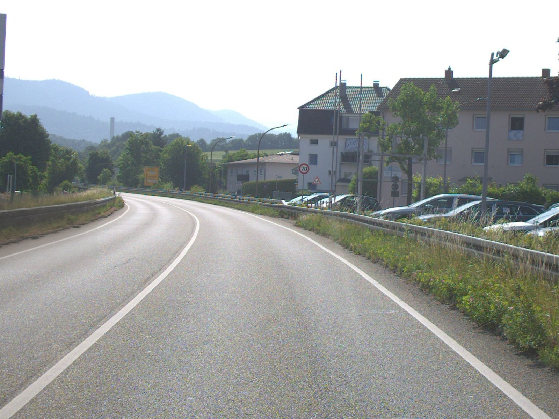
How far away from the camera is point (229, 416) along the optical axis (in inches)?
319

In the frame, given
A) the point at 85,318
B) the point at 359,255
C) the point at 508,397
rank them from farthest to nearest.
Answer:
1. the point at 359,255
2. the point at 85,318
3. the point at 508,397

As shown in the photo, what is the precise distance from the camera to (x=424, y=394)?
9.05 m

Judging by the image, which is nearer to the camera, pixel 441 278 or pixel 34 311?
pixel 34 311

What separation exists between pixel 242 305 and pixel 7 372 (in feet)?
19.7

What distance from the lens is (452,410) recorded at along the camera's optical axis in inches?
332

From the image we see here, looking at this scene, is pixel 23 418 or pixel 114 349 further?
pixel 114 349

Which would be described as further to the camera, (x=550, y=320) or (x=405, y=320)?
(x=405, y=320)

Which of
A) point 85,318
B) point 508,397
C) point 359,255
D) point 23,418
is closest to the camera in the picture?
point 23,418

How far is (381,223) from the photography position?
102 feet

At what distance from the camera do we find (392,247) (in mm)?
25262

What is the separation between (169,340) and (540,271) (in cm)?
388

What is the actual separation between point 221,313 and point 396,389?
18.7ft

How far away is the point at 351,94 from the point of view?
6463 cm

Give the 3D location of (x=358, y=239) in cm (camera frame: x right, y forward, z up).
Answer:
(206, 3138, -78)

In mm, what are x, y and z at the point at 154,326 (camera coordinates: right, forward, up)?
(-1364, 13145, -1280)

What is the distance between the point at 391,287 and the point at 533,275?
6.45 metres

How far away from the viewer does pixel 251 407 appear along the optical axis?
27.6ft

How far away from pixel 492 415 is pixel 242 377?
7.63ft

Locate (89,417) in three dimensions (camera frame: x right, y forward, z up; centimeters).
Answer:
(-126, 800, -138)

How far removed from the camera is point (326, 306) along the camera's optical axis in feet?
52.3

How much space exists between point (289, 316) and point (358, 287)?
4518 mm

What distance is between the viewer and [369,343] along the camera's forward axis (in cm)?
1204
